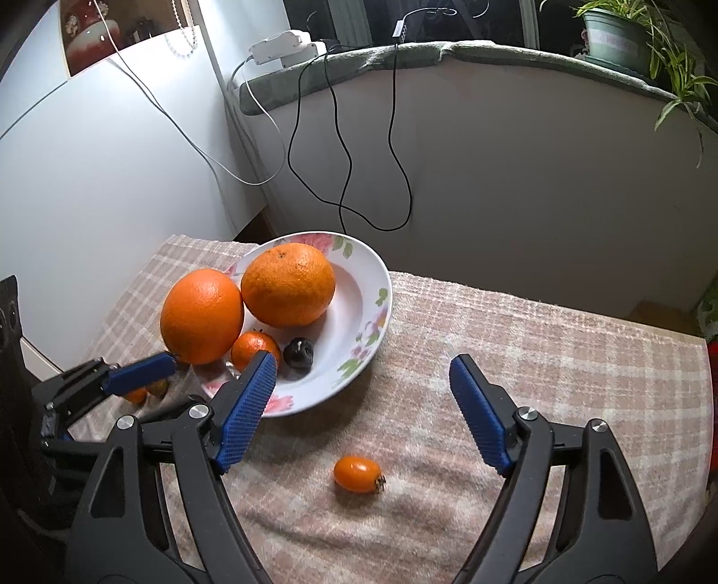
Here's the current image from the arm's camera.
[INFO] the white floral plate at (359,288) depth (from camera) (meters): 0.221
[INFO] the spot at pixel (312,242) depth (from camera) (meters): 0.260
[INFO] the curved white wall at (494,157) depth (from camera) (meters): 0.366
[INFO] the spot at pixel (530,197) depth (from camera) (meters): 0.384
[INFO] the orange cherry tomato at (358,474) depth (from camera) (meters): 0.128
